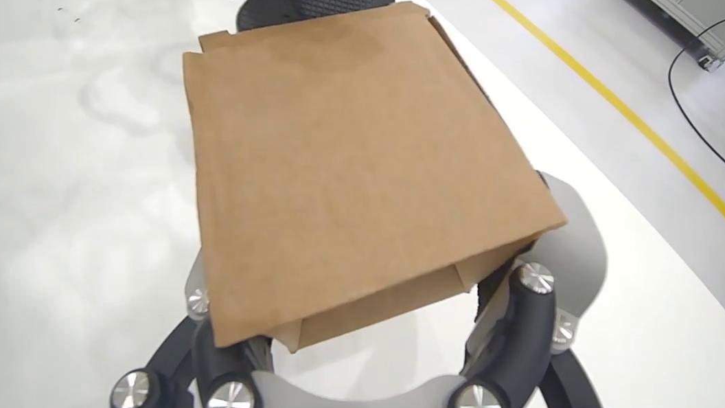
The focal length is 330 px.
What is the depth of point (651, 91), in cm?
166.6
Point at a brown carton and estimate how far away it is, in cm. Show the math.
Pixel: (364, 182)
Opposite edges: (198, 201), (520, 149)
Apparent size = √((520 − 198)² + (201 − 149)²) = 326 px
True size ≈ 7.7 cm
Depth = focal length × true size / apparent size = 330 × 7.7 / 326 = 7.8 cm
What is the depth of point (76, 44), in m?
0.26
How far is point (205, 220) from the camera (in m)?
0.07
